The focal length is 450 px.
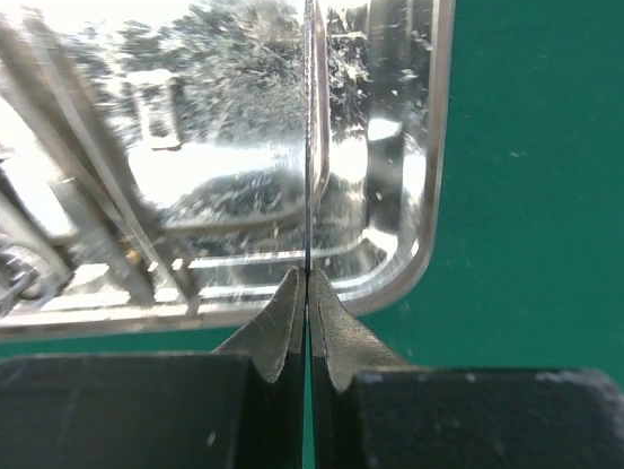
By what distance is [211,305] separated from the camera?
0.182 metres

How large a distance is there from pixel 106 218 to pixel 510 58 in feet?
0.490

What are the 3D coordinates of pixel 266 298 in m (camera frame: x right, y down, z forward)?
(-0.019, 0.026, 0.184)

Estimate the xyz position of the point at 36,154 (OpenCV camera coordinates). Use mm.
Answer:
(-93, -27, 147)

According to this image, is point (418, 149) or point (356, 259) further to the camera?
point (356, 259)

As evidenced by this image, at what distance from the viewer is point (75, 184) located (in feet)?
0.496

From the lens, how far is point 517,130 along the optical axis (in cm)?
15.7

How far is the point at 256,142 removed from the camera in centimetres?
15.3

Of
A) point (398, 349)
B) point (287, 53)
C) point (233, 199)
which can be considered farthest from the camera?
point (398, 349)

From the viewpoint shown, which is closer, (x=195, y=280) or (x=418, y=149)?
(x=418, y=149)

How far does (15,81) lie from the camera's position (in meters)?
0.138

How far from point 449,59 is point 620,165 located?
0.081m

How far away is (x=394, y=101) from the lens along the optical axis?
0.148m

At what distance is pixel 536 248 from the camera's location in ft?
0.590

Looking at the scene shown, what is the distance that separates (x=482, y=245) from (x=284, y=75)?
0.102 meters

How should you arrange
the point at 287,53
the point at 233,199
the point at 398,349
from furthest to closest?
1. the point at 398,349
2. the point at 233,199
3. the point at 287,53

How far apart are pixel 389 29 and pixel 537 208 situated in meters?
0.090

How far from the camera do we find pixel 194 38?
136 mm

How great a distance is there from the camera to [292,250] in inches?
6.86

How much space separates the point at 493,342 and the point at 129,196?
0.167m

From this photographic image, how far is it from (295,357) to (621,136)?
0.153 metres

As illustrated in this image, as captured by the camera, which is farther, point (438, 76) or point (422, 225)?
point (422, 225)

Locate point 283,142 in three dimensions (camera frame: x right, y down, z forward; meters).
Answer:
(-0.010, -0.032, 0.153)
